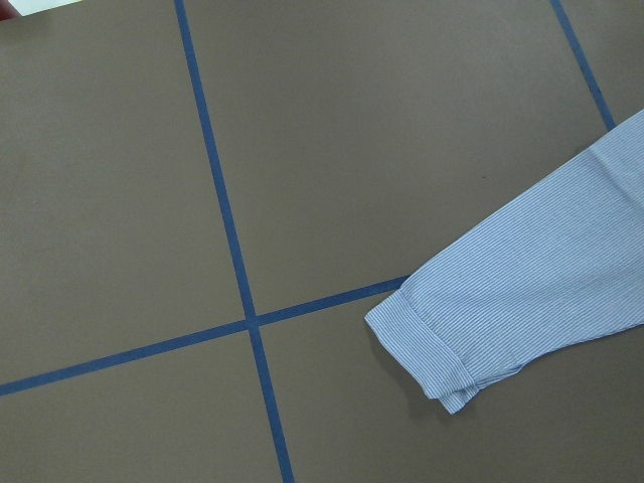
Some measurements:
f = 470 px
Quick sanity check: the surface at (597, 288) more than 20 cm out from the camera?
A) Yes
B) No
A)
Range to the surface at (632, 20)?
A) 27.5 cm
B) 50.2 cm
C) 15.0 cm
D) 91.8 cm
B)
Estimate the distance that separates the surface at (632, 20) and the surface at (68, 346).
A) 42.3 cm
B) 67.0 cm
B)
